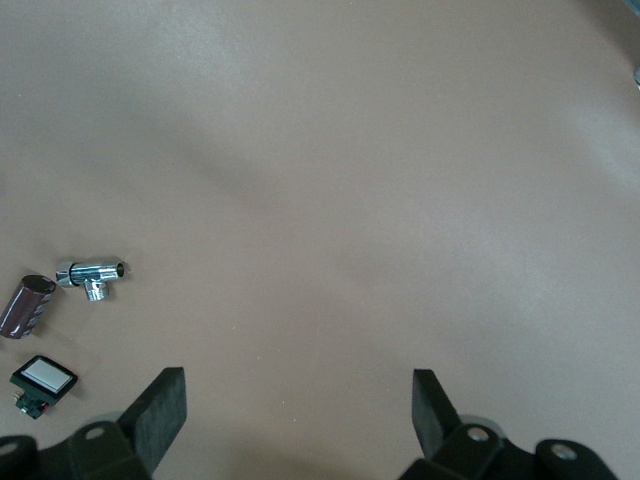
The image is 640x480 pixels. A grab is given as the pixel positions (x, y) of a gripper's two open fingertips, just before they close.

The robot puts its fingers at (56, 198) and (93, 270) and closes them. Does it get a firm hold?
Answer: No

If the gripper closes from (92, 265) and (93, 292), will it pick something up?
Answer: No

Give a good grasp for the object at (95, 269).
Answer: [[89, 252], [97, 305]]

